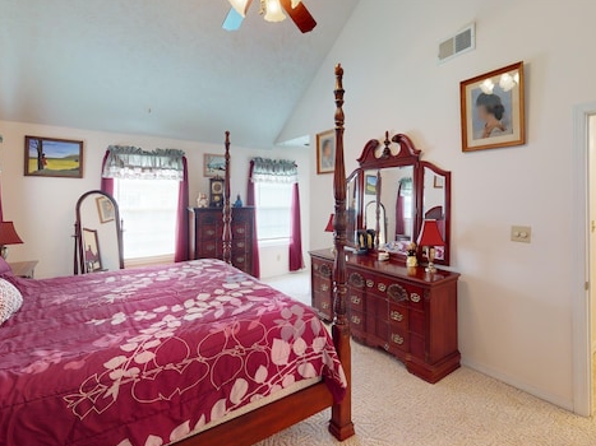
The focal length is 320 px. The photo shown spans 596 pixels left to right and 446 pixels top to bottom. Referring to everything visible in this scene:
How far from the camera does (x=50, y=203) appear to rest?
163 inches

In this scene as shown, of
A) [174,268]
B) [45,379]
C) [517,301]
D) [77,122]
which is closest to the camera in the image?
[45,379]

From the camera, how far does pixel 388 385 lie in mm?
2440

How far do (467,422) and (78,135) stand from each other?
5.17 m

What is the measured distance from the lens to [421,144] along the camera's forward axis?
297 centimetres

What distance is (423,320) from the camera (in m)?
2.49

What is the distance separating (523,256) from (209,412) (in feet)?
7.63

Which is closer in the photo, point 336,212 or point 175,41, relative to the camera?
point 336,212

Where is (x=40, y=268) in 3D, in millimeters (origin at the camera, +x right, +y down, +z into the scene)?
(-3256, 575, 4115)

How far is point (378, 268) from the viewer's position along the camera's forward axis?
2.89 m

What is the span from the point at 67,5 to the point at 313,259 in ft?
11.0

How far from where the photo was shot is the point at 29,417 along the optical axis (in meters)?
1.08

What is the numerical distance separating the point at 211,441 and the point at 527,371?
2.26 metres

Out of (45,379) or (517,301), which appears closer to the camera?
(45,379)

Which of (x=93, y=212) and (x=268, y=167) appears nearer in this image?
(x=93, y=212)

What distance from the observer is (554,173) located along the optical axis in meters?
2.17

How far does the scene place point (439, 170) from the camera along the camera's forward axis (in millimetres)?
2820

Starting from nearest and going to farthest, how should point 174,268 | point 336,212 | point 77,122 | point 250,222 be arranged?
point 336,212 → point 174,268 → point 77,122 → point 250,222

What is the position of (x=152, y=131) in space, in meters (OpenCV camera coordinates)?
(-2.09, -1.31, 4.68)

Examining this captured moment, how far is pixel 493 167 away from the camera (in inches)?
98.1

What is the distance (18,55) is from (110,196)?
1.77 metres

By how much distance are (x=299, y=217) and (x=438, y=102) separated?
12.0 ft

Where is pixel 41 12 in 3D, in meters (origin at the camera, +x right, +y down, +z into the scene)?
(-2.27, -1.87, 2.91)
